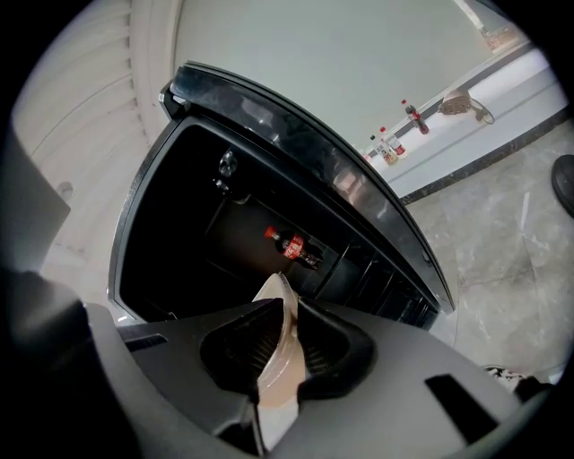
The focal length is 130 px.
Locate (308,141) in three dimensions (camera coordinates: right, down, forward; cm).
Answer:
(2.0, -9.3, 12.5)

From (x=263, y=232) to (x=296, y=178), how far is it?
35.4cm

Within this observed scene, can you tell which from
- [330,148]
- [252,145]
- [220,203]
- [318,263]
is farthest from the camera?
[220,203]

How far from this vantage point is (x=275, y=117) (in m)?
0.115

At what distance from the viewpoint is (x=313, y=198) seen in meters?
0.184

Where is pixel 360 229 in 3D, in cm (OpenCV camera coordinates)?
(11.2, -0.2, 20.3)

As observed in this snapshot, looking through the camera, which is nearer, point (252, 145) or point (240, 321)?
point (240, 321)

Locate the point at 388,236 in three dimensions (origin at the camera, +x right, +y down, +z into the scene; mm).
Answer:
(147, 8, 176)

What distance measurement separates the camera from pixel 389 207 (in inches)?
6.02

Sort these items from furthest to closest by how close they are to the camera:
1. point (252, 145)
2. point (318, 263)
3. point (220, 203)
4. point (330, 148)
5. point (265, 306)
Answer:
point (220, 203)
point (318, 263)
point (252, 145)
point (330, 148)
point (265, 306)

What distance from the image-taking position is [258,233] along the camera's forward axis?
19.56 inches

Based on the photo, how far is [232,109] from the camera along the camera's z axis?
0.363ft

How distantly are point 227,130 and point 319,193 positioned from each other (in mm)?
152

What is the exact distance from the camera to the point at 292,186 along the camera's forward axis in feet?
0.597

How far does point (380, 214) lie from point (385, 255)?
0.368ft

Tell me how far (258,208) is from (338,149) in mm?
392

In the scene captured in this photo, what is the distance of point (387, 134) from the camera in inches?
25.78

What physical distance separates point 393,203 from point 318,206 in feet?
0.337

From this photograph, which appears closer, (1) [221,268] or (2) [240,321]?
(2) [240,321]

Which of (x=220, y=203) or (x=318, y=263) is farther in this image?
(x=220, y=203)

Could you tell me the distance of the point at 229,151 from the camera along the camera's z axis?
17.9 centimetres

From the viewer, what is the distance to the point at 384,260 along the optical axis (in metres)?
0.244

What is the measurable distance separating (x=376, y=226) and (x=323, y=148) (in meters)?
0.124
